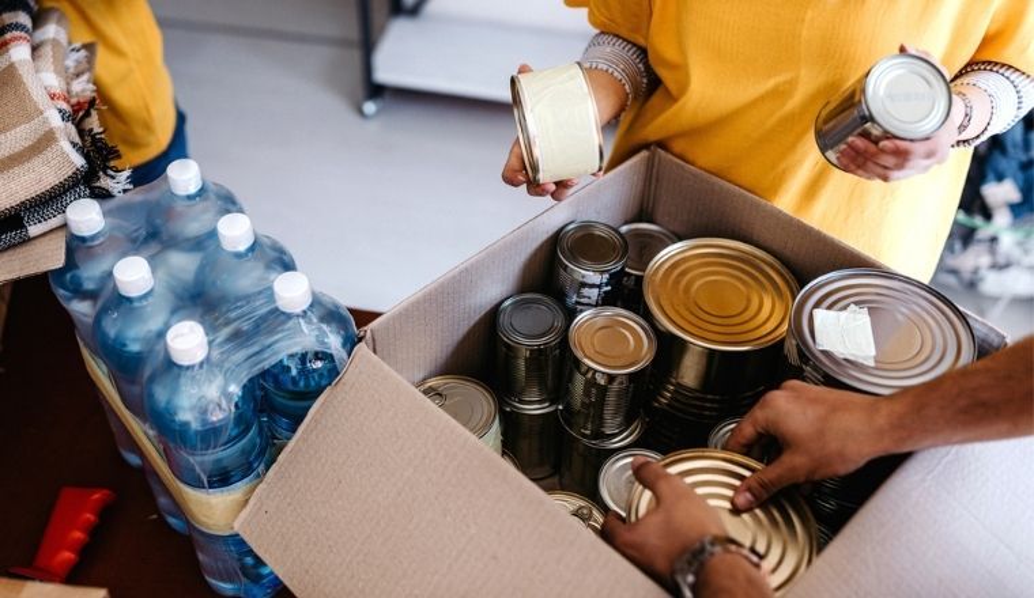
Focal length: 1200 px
width of the can with silver lid seen at (886, 105)?

2.6 in.

Before I go further, how long is the ribbed can lid seen at (895, 329)?

6.5 in.

open gripper how much for the red plastic object?

1.5 in.

Calculate the distance from the ribbed can lid seen at (895, 329) to the can with gold lid seen at (747, 528).

9.3 in.

What distance separates the can with gold lid seen at (747, 528) from the camera?

38.1 in.

Roughly how long would you say the can with silver lid seen at (886, 105) is?

4.9 in.

